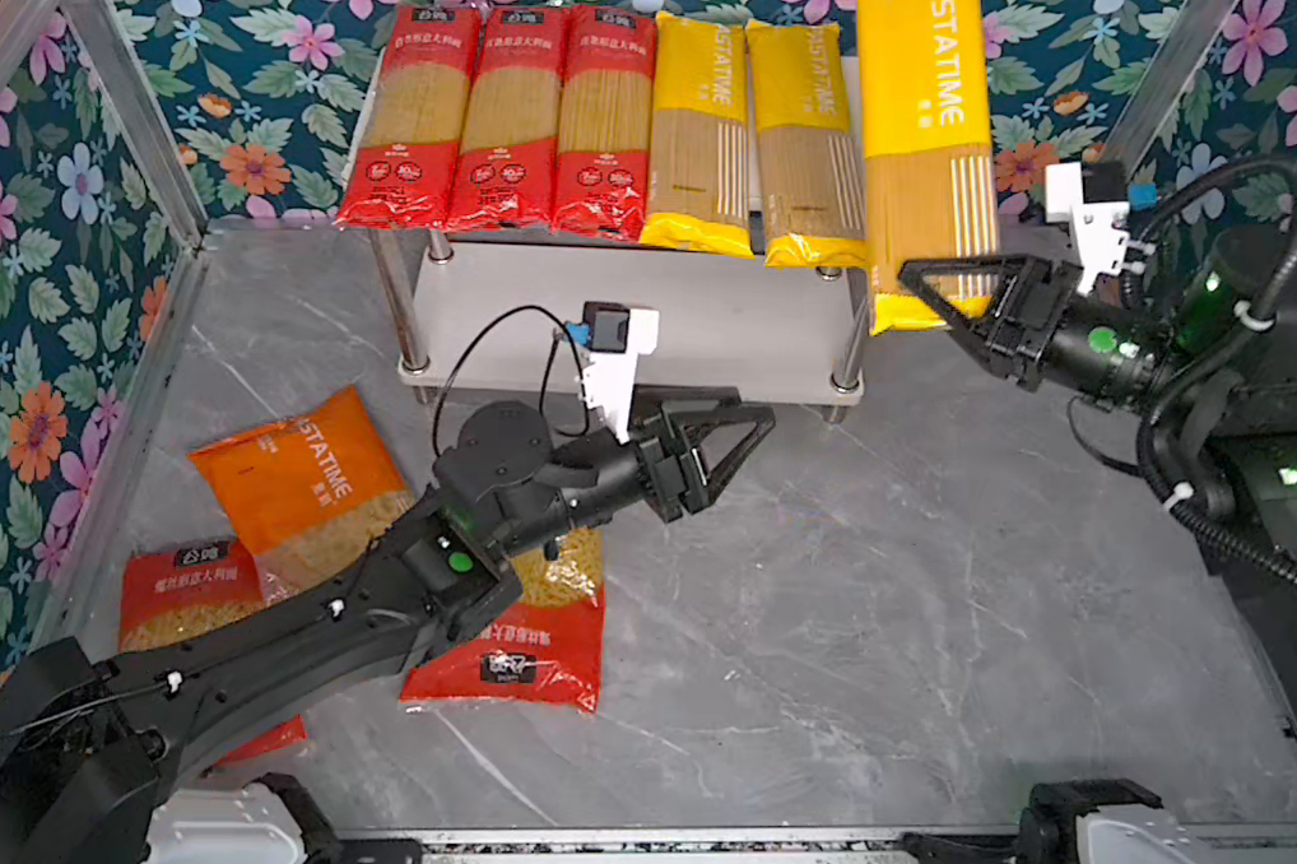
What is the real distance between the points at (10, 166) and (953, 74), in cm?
86.5
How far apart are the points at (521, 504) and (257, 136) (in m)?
0.77
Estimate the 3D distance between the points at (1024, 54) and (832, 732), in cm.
75.7
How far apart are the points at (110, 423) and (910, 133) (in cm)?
94.3
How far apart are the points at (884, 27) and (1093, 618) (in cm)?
61.5
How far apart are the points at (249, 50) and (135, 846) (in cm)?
83.8
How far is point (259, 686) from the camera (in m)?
0.48
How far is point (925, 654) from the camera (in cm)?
88.5
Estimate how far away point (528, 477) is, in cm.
55.2
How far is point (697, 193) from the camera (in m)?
0.74
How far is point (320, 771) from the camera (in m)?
0.83
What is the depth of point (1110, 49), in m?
1.07
